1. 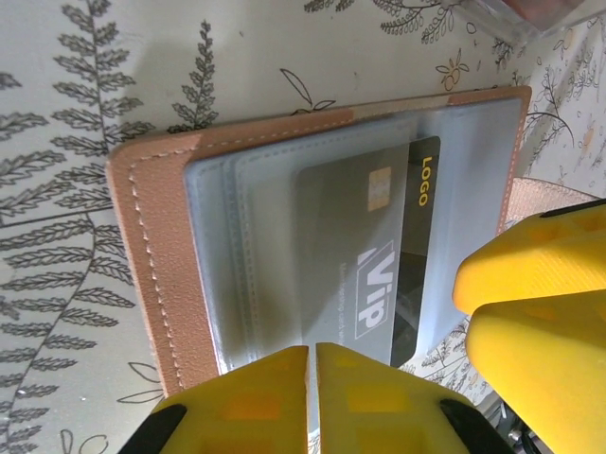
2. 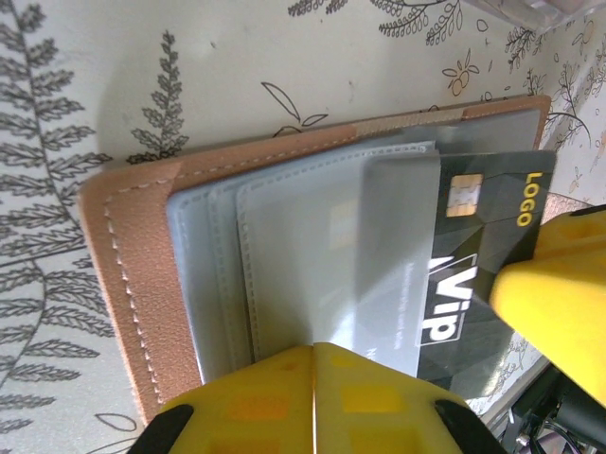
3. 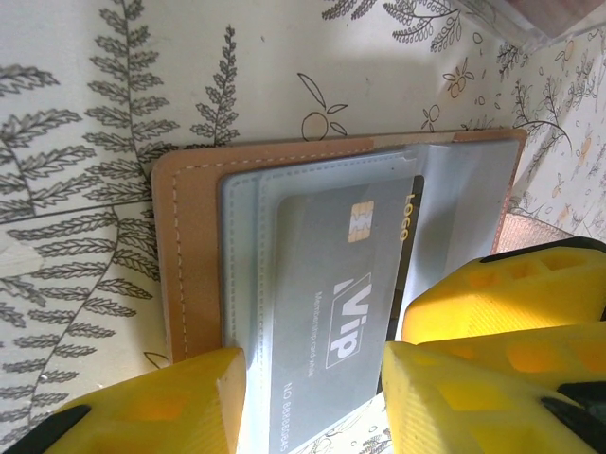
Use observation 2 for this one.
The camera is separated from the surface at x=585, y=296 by 84mm.
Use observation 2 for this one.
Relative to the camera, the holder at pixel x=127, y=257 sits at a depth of 61mm.
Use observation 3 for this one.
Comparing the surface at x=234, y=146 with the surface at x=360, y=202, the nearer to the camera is the surface at x=234, y=146.
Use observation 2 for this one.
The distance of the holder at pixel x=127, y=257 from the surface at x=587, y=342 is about 99mm.
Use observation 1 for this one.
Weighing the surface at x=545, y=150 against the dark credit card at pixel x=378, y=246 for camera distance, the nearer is the dark credit card at pixel x=378, y=246.
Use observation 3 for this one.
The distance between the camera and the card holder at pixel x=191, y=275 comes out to 80mm.
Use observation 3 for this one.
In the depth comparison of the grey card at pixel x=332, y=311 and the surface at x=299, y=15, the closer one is the surface at x=299, y=15.
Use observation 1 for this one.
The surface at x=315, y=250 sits 95mm from the camera.
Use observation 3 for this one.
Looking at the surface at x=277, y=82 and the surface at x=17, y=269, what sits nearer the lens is the surface at x=17, y=269.
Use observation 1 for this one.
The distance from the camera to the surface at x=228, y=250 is 79mm.
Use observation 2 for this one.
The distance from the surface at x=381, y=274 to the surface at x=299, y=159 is 42mm.
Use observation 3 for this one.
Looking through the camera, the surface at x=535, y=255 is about 124mm away.
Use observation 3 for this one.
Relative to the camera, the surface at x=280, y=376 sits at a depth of 106mm.
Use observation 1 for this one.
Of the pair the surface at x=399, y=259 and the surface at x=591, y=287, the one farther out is the surface at x=399, y=259.
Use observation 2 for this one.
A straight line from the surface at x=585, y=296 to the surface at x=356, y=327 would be 55mm long.
